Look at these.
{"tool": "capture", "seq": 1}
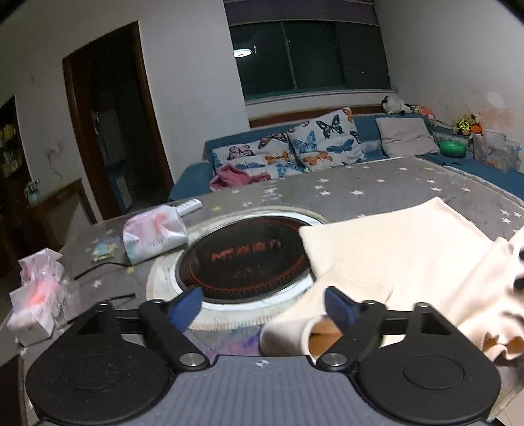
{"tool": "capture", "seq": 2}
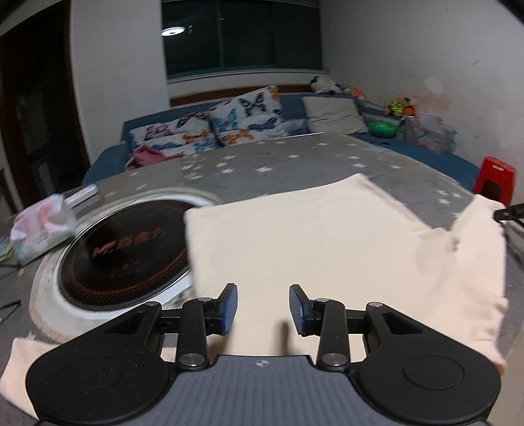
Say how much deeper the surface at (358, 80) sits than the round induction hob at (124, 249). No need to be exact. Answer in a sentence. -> My estimate is 7ft.
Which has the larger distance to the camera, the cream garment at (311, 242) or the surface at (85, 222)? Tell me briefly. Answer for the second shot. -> The surface at (85, 222), I'd say.
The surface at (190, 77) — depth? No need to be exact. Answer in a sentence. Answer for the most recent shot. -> The depth is 7ft.
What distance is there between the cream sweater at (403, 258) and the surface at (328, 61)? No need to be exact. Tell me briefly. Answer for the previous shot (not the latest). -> Roughly 10ft in a straight line.
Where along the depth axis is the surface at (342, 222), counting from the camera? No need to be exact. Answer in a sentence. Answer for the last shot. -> It's about 1ft away.
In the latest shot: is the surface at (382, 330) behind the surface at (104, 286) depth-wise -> no
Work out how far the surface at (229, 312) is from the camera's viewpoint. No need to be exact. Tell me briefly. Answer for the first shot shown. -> 1ft.
